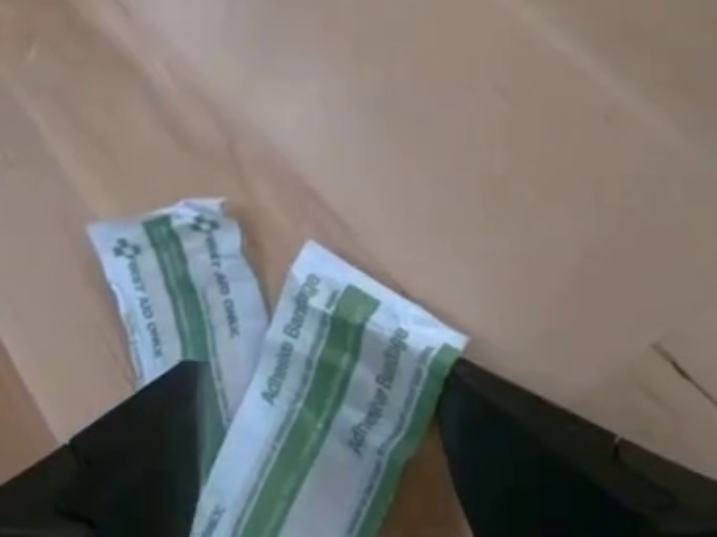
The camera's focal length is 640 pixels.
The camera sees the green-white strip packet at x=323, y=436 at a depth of 0.117 meters.
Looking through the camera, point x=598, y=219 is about 0.105 meters away.
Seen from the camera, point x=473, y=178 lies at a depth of 0.112 meters.
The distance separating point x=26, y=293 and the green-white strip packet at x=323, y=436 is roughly 0.084 meters.
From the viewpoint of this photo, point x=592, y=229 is 0.105 meters away.
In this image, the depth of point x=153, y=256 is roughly 0.131 meters.
